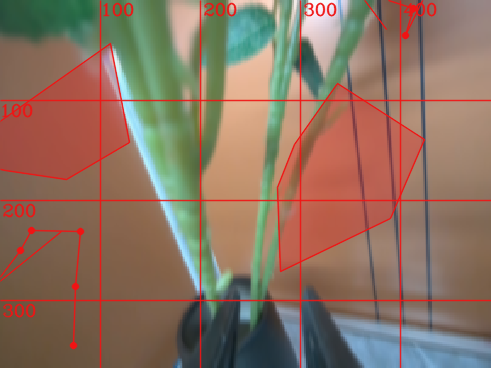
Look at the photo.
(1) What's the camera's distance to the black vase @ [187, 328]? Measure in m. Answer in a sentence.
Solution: It's about 0.154 m away.
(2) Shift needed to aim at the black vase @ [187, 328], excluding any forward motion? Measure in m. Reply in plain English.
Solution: 0.063 m to the left and 0.074 m down to line up with the black vase @ [187, 328].
